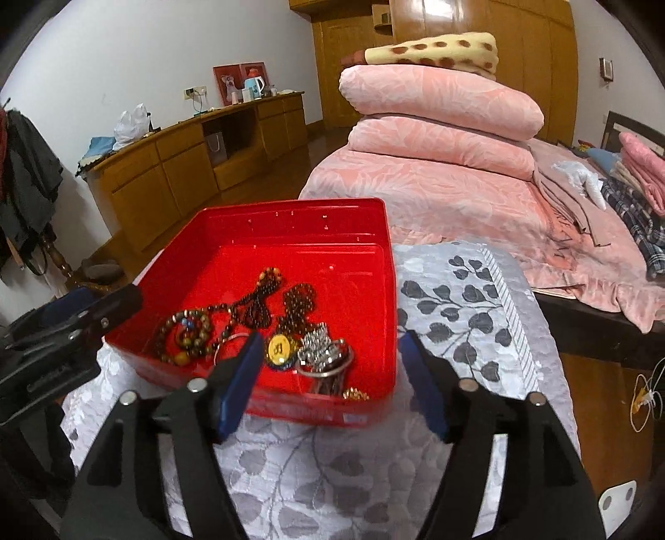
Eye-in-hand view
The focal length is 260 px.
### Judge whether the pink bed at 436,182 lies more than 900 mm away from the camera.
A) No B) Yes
A) No

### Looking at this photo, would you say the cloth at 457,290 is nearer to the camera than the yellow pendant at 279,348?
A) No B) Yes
A) No

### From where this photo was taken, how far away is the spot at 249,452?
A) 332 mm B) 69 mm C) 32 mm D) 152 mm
D) 152 mm

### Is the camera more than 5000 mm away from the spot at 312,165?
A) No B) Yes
A) No

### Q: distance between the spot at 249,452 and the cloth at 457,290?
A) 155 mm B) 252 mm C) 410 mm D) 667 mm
B) 252 mm

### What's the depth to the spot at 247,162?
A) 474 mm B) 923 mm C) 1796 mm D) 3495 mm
C) 1796 mm

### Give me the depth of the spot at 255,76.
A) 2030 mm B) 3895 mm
A) 2030 mm

